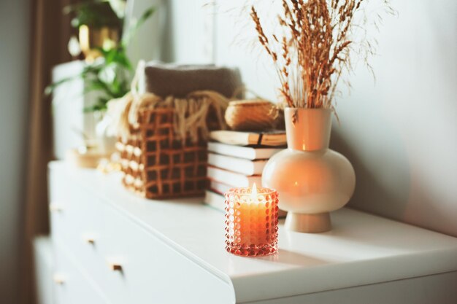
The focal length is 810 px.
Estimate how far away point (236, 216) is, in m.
1.215
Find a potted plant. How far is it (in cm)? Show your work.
Position in the image: (104, 71)
Opposite edges: (95, 152), (111, 2)
Size in the image = sqrt((111 - 95)**2 + (152 - 2)**2) = 151 px
Physical size ~ 40.7 cm
Distance from the camera = focal length * physical size / size in the image = 810 * 40.7 / 151 = 218.3 cm
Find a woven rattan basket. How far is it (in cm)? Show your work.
Position in the image: (162, 158)
Opposite edges: (133, 128), (198, 195)
Size in the image = sqrt((198 - 133)**2 + (195 - 128)**2) = 93 px
Physical size ~ 18.9 cm
Distance from the camera = focal length * physical size / size in the image = 810 * 18.9 / 93 = 164.6 cm
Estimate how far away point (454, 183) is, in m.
1.281
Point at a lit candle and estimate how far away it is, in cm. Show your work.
Position in the image: (251, 221)
Opposite edges: (251, 256), (254, 184)
Size in the image = sqrt((254 - 251)**2 + (256 - 184)**2) = 72 px
Physical size ~ 10.8 cm
Distance from the camera = focal length * physical size / size in the image = 810 * 10.8 / 72 = 121.5 cm
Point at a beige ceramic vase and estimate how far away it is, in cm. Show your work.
Position in the image: (309, 172)
Opposite edges: (306, 109), (313, 232)
Size in the image = sqrt((313 - 306)**2 + (232 - 109)**2) = 123 px
Physical size ~ 19.7 cm
Distance from the camera = focal length * physical size / size in the image = 810 * 19.7 / 123 = 129.7 cm
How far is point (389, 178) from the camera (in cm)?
139.8
